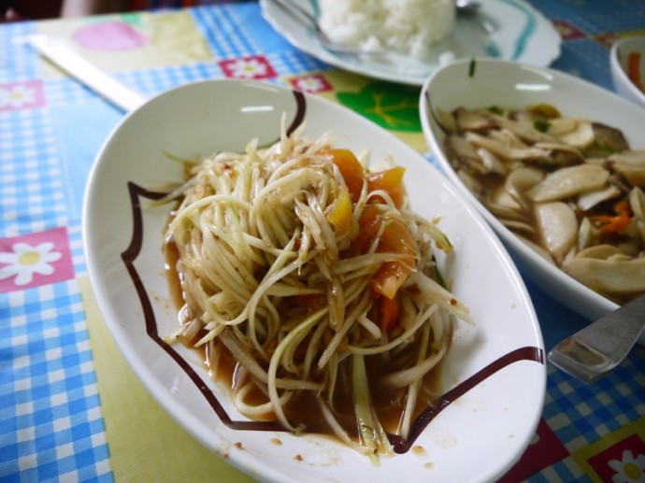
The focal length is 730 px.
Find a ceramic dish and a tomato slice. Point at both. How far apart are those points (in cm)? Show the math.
Ceramic dish: pixel (177, 372), depth ≈ 29.4 cm
Tomato slice: pixel (396, 267), depth ≈ 31.7 cm
Offset in the image plane ≈ 10.0 cm
Depth offset = 31.7 − 29.4 = 2.3 cm
Distance = √(offset in the image plane² + depth offset²) = √(10.0² + 2.3²) = 10.3 cm
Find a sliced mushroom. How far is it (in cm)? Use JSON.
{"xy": [569, 182], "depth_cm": 40.6}
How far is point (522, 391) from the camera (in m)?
0.28
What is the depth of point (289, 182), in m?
0.33
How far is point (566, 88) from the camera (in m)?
0.48
